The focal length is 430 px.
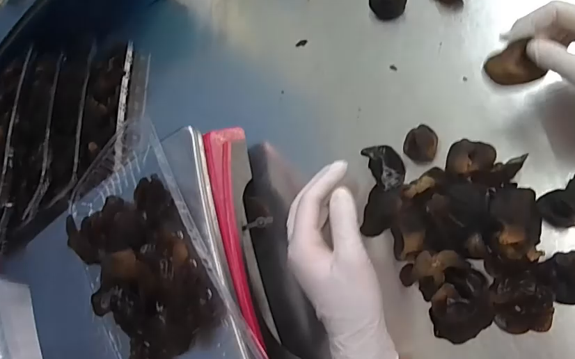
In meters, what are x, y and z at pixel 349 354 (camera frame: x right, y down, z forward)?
(0.039, 0.125, 0.288)

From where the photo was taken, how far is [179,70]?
0.54 metres

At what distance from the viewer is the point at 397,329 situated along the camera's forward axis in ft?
1.14

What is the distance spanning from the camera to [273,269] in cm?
40.2

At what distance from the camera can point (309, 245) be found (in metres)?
0.31

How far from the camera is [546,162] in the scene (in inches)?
11.69

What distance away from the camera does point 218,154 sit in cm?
36.6

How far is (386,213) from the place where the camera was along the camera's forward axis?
33.8cm

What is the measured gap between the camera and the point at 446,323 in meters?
0.29

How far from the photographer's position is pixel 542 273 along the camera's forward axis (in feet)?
0.88

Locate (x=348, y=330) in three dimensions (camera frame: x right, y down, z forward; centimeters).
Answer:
(3.9, 10.6, 28.8)
